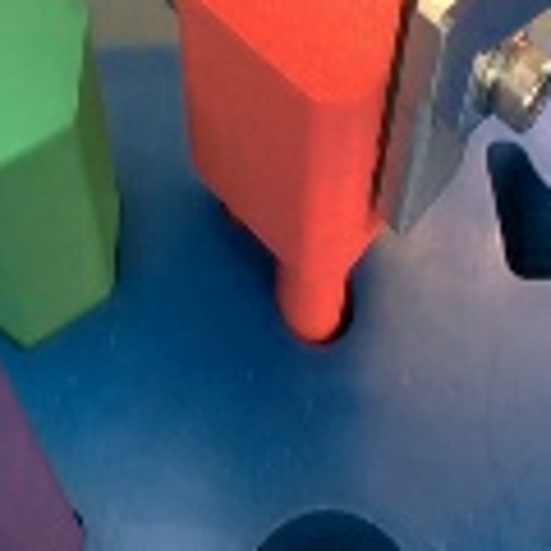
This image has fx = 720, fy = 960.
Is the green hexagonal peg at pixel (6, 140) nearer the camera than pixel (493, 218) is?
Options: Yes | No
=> Yes
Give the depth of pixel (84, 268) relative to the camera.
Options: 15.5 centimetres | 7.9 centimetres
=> 15.5 centimetres
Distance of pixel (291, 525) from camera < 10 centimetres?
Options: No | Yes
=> No
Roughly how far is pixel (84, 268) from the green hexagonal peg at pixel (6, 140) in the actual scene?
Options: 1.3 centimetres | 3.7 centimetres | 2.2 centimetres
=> 3.7 centimetres
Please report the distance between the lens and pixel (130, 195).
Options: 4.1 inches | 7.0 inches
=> 7.0 inches
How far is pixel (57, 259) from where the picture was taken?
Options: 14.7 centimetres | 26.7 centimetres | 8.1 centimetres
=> 14.7 centimetres
